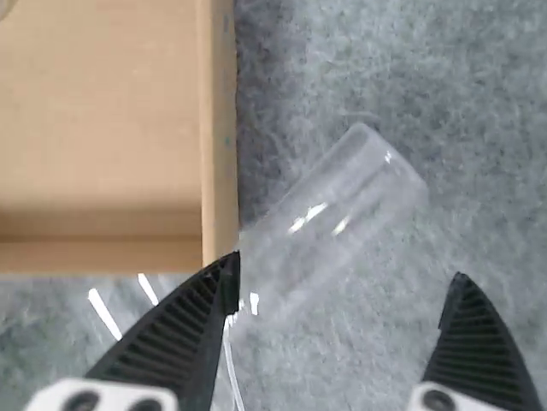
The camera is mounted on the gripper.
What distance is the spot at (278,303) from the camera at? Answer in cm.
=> 19.5 cm
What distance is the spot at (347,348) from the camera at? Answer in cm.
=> 19.7 cm
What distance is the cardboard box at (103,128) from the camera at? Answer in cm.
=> 18.8 cm
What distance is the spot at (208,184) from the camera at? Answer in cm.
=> 13.1 cm
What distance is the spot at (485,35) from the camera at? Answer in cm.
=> 17.4 cm
